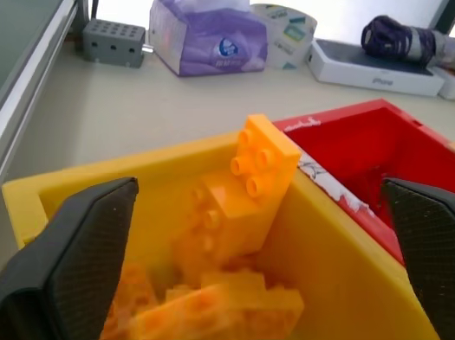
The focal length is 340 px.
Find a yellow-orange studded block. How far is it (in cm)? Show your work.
Position in the image: (268, 312)
Edges: (239, 322), (261, 274)
Span in the image = √((261 - 239)² + (322 - 274)²) = 53 px
Physical span ≈ 2.6 cm
Depth = focal length × physical span / span in the image = 340 × 2.6 / 53 = 16.7 cm
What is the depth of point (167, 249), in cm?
18.8
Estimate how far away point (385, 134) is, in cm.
25.2
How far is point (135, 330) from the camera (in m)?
0.141
